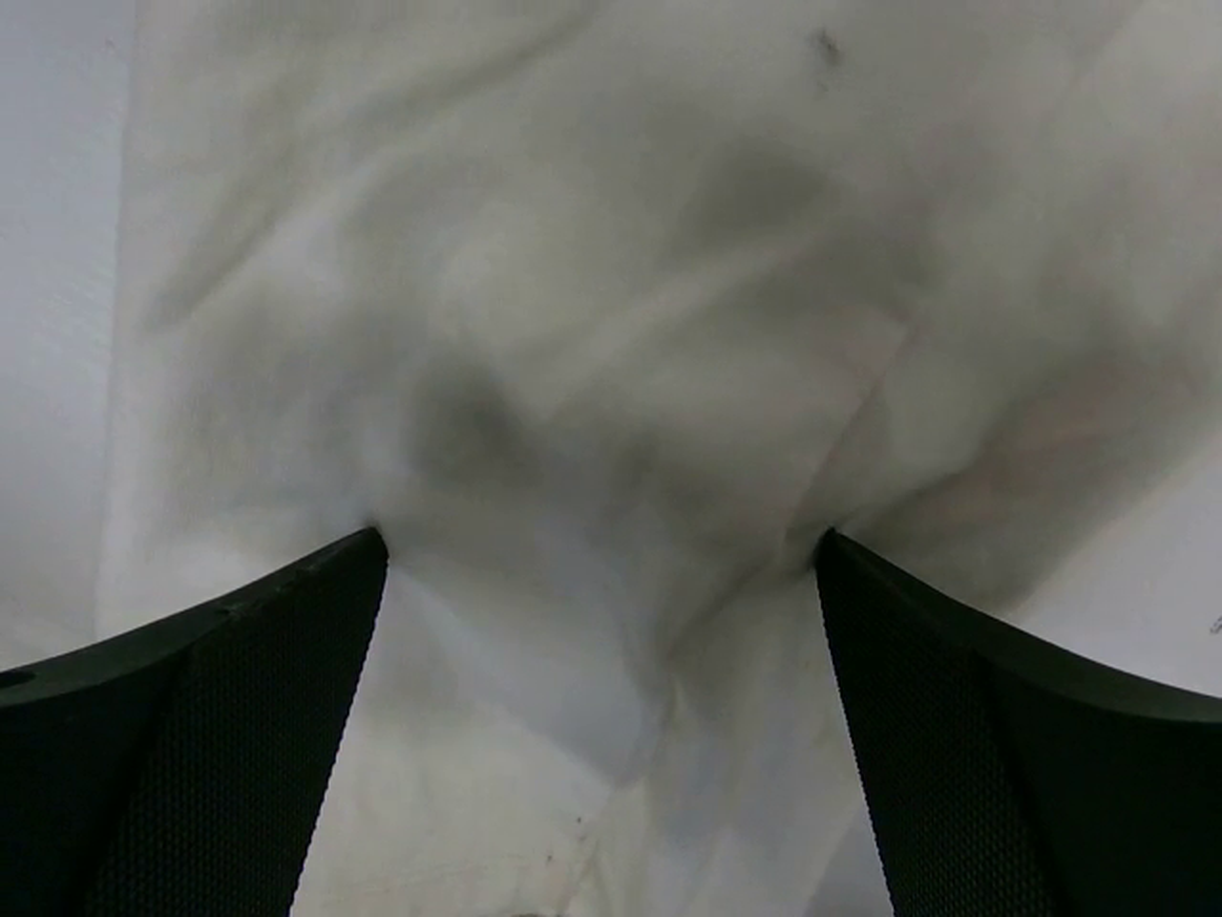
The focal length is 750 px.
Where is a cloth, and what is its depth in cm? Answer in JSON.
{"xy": [608, 300], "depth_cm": 12.5}
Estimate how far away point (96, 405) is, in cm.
14.1
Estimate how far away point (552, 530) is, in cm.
15.2
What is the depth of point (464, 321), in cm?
12.9
